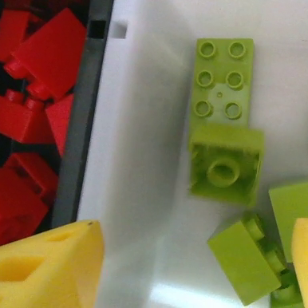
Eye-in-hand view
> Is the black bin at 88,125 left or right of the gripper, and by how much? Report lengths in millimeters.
About 40 millimeters left.
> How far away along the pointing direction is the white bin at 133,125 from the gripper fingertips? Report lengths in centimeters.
Around 3.7 centimeters to go.
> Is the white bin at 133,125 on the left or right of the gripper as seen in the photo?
Left, no doubt.
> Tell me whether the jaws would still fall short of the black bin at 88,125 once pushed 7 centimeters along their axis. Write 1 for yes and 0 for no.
0
